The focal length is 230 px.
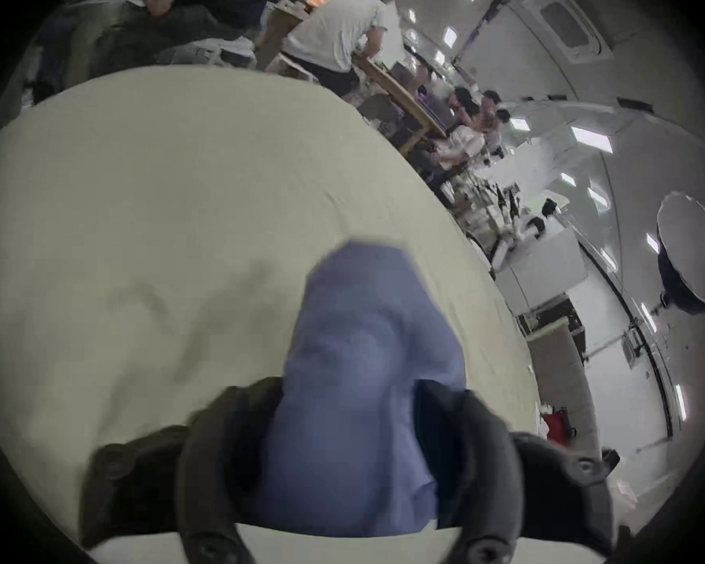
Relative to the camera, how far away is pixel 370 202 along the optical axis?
373 millimetres

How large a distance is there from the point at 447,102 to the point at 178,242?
8.958ft

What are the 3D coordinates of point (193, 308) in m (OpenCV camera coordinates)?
(-0.094, 0.015, 0.111)

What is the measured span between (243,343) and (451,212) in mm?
4670

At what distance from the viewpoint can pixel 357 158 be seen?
0.457 metres

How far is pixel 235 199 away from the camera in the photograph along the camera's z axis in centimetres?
17.2

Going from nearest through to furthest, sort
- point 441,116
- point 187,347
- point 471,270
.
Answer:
1. point 187,347
2. point 471,270
3. point 441,116

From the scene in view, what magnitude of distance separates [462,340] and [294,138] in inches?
17.78

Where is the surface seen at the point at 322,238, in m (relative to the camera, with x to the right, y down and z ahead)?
(-0.031, -0.045, 0.231)

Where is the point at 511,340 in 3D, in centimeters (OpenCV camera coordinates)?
(70.0, 25.5, 81.1)

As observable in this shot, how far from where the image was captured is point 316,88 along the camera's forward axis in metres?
0.633

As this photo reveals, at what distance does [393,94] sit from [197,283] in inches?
70.44

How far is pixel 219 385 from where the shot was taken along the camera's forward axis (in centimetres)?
10.1

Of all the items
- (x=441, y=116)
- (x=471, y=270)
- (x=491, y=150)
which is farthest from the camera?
(x=491, y=150)

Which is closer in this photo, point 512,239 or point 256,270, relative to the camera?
point 256,270

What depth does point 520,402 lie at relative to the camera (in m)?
0.551

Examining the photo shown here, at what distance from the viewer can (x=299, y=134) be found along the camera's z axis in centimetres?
32.4

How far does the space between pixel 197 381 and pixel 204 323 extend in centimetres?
3.4

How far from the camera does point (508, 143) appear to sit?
4883 millimetres

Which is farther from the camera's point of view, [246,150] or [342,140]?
[342,140]

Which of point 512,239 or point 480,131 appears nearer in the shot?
point 480,131

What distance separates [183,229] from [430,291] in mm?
348

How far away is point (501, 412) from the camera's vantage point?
1.256ft
